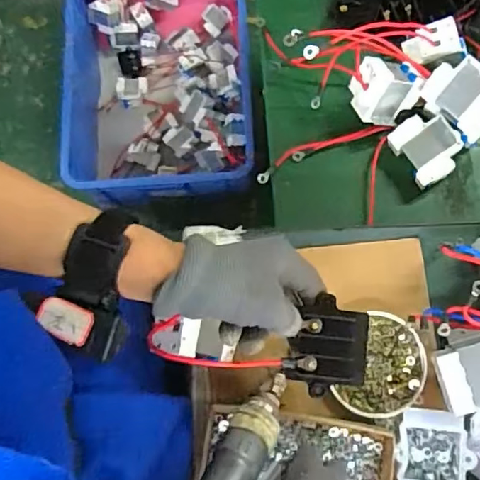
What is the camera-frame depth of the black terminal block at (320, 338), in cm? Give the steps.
Edges: (322, 294), (322, 396)
Actual span across the line of sight ≈ 8.0 cm
Span in pixels = 396 - 294 = 102 px
Focal length ≈ 540 px
Depth = focal length · actual span / span in pixels = 540 · 8.0 / 102 = 42.4 cm
